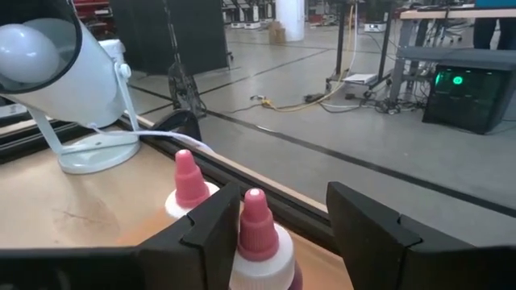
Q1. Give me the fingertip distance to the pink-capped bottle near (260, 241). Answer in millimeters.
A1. ~24 millimeters

